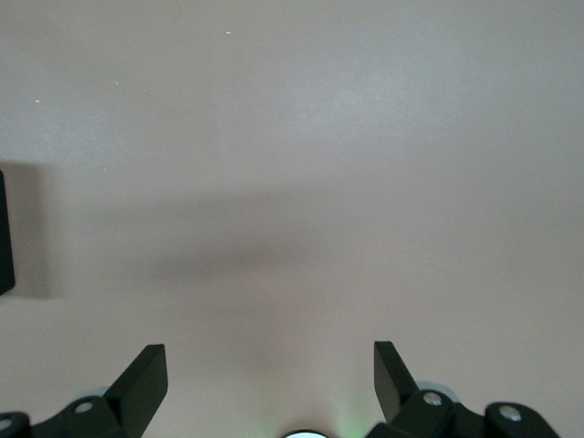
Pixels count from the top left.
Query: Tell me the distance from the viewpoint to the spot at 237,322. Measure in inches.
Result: 25.5
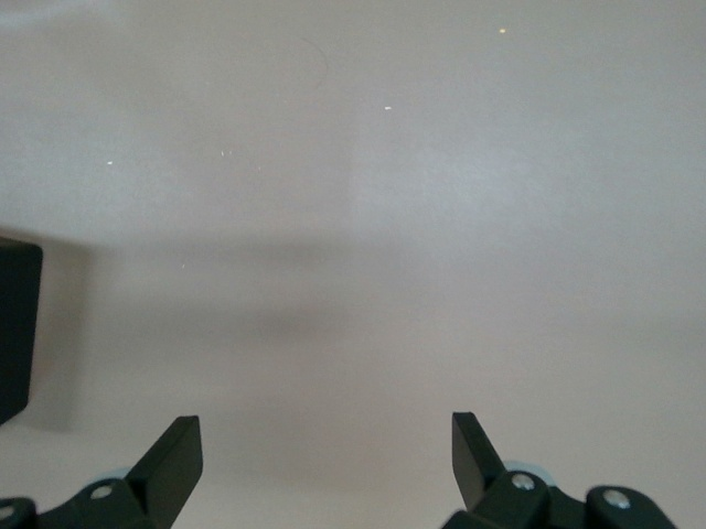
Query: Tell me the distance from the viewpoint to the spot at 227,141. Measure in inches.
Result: 19.3
